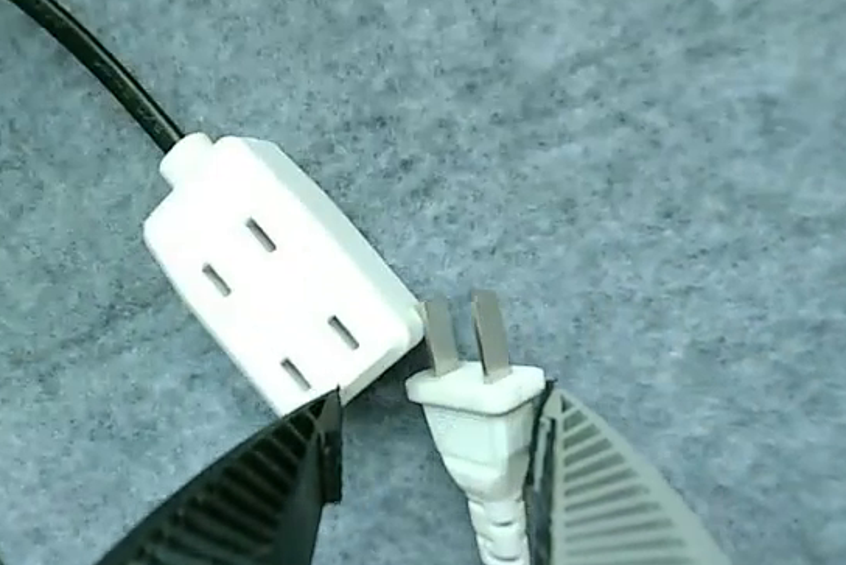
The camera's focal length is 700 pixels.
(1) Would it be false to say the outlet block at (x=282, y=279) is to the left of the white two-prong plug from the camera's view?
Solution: No
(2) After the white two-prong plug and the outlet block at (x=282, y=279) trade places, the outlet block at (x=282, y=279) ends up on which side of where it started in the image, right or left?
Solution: Right
